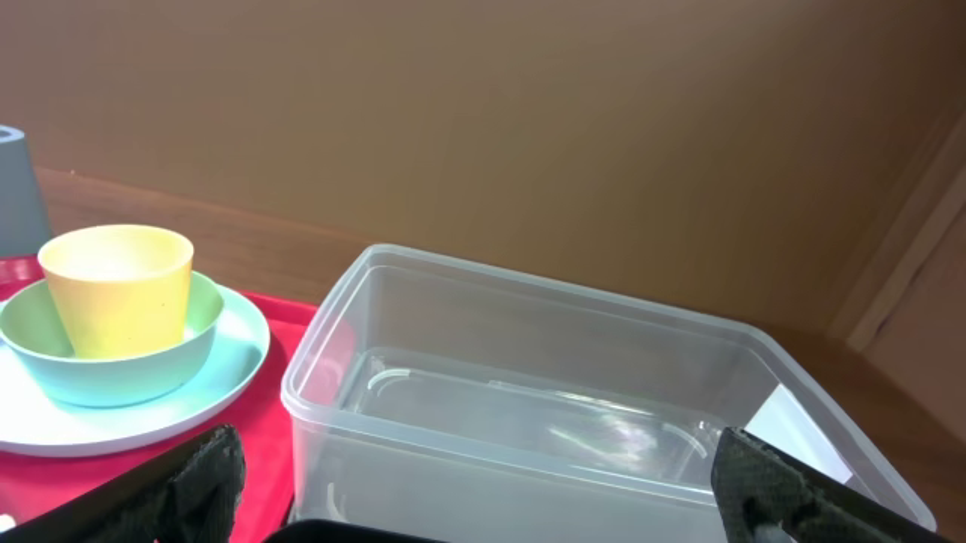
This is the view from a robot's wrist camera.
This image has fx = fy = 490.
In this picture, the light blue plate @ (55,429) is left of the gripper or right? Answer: Left
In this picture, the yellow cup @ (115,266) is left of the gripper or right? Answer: Left
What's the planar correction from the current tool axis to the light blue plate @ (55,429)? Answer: 0.240 meters left, 0.124 meters down
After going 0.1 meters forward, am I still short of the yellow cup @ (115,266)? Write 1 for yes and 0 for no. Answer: 1
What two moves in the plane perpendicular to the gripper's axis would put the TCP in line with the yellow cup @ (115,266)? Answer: 0.229 meters left, 0.053 meters down
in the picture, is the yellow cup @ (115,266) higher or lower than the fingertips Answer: Higher
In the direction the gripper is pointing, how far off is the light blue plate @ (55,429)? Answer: 0.138 meters
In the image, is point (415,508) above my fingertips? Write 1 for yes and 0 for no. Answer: 0
